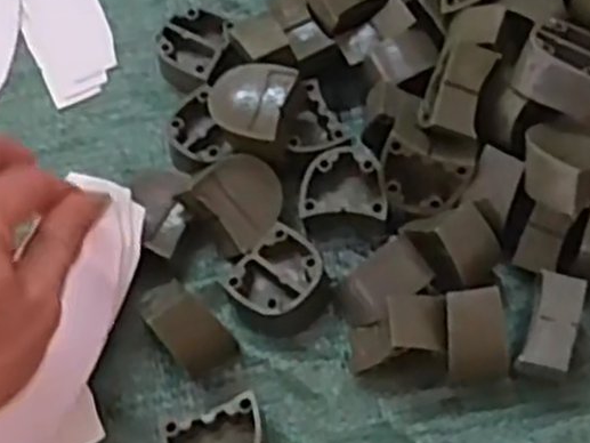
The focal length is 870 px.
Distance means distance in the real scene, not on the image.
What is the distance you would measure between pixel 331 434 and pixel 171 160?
174mm

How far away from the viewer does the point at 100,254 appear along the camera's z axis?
17.13 inches

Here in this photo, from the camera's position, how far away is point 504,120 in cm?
41.6

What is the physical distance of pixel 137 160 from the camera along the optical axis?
48.2 centimetres

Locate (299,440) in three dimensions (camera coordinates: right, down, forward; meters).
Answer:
(0.003, 0.101, 0.409)

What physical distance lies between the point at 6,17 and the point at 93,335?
0.223 m

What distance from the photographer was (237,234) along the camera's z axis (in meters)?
0.435

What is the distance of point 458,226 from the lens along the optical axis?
1.306ft

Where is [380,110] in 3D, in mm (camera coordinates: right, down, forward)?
(43, -56, 431)

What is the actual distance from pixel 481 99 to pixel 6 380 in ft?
0.809

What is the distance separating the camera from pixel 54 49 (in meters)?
0.521

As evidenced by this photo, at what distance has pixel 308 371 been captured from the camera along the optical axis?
41.9cm

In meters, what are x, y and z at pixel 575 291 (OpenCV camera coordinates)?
(0.126, 0.032, 0.382)

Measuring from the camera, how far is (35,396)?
0.416 m

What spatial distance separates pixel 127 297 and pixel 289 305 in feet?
0.264

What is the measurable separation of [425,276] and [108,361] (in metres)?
0.159

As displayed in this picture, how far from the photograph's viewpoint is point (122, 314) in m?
0.437

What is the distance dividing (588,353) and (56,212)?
0.255 m
